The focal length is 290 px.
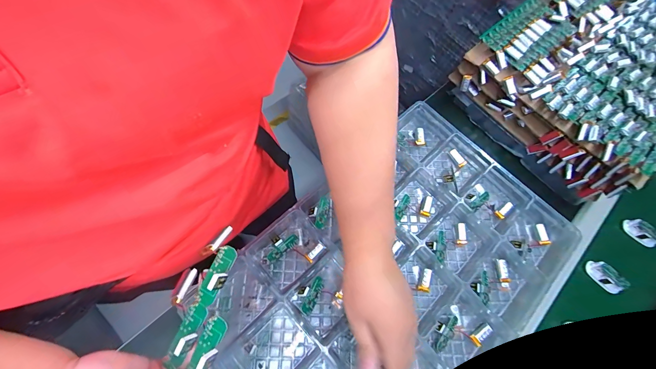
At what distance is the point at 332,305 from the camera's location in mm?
380

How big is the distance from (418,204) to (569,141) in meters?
0.271

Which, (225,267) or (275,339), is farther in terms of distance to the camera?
(275,339)

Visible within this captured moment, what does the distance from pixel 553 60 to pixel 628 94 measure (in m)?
0.125

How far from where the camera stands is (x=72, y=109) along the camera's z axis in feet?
0.389

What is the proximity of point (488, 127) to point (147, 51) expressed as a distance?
589mm

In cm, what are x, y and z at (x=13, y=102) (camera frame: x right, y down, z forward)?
(-11.9, -3.1, 10.9)

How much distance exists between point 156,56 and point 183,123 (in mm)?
36

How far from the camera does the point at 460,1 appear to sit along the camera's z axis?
2.841 feet

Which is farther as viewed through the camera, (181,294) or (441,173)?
(441,173)

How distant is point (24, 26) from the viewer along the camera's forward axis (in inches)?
4.02

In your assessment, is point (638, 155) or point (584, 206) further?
point (584, 206)

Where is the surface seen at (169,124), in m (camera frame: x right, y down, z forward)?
(-0.082, -0.031, 0.148)

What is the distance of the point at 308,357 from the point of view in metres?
0.346

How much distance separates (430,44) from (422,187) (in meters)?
0.790

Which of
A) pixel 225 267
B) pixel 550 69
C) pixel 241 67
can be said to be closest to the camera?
pixel 241 67

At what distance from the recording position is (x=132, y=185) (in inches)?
6.43

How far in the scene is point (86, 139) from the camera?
12.7 centimetres

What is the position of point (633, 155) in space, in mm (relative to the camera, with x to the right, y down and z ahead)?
(466, -45, 436)

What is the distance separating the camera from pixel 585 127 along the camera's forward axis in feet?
1.429

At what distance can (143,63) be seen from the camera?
0.125m

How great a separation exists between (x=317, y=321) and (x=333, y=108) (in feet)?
0.865

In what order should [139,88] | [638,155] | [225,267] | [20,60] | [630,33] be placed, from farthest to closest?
1. [630,33]
2. [638,155]
3. [225,267]
4. [139,88]
5. [20,60]
